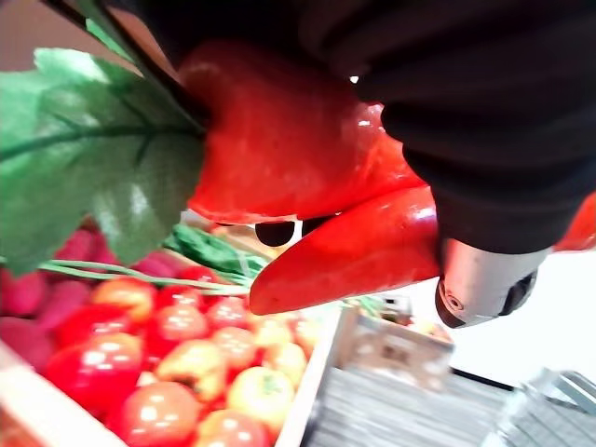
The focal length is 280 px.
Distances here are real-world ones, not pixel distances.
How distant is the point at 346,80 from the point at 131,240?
75 mm

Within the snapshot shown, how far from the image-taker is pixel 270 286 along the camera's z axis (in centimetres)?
11.6

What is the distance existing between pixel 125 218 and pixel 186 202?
1.5cm

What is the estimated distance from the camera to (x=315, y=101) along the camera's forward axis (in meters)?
0.082

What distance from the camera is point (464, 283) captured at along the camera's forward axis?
3.90 inches

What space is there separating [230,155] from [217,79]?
1.9 cm

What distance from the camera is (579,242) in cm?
14.3

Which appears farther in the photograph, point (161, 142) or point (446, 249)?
point (446, 249)

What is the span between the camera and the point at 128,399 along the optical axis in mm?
240

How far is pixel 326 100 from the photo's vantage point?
0.274 ft

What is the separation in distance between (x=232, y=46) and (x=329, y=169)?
4.3 cm

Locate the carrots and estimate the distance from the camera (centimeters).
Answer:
[308, 159], 8.7 centimeters

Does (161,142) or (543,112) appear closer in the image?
(543,112)

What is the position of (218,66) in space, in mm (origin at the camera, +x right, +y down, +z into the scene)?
(-22, -42, 72)

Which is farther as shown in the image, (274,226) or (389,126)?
(274,226)

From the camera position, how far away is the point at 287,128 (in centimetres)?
8.0

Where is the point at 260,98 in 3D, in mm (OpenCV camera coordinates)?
(-12, -35, 75)

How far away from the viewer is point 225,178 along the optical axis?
3.22 inches
